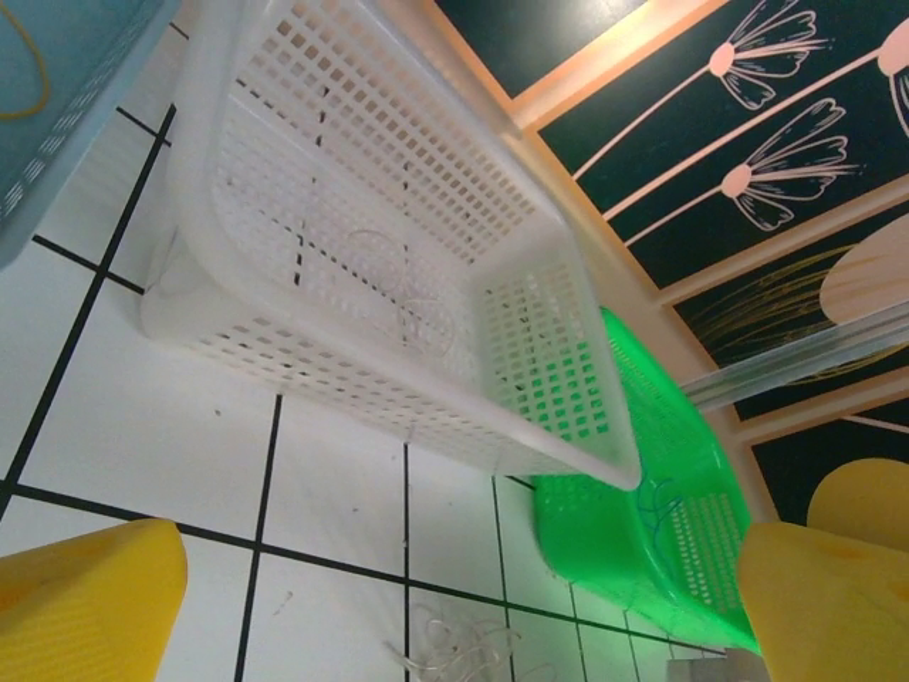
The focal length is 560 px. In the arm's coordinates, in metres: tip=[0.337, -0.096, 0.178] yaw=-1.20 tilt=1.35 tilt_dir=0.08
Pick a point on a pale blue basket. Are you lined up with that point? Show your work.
Pale blue basket: pixel (95, 43)
Spot straight below the gripper: below the picture
Offset right in the picture ~ -0.106 m
Offset up in the picture ~ 0.270 m
Picture right, in the arm's axes = (cos(yaw), sin(yaw)) = (cos(-1.20), sin(-1.20)) = (0.362, -0.932)
Picture up, in the arm's axes = (-sin(yaw), cos(yaw)) = (0.932, 0.362)
Move = offset right * picture right + offset up * picture up = -0.106 * (0.362, -0.932) + 0.270 * (0.932, 0.362) = (0.213, 0.197) m
Target = tip + move = (0.337, -0.096) + (0.213, 0.197) = (0.550, 0.101) m
Distance to move = sqrt(0.213**2 + 0.197**2) = 0.290 m
Lined up (within 0.02 m)? 0.290 >= 0.02, so no
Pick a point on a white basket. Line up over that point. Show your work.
White basket: pixel (364, 256)
Spot straight below the gripper: below the picture
Offset right in the picture ~ 0.090 m
Offset up in the picture ~ 0.291 m
Picture right, in the arm's axes = (cos(yaw), sin(yaw)) = (cos(-1.20), sin(-1.20)) = (0.362, -0.932)
Picture up, in the arm's axes = (-sin(yaw), cos(yaw)) = (0.932, 0.362)
Move = offset right * picture right + offset up * picture up = 0.090 * (0.362, -0.932) + 0.291 * (0.932, 0.362) = (0.304, 0.021) m
Target = tip + move = (0.337, -0.096) + (0.304, 0.021) = (0.641, -0.075) m
Distance to move = sqrt(0.304**2 + 0.021**2) = 0.305 m
Lined up already (within 0.02 m)? 0.305 >= 0.02, so no
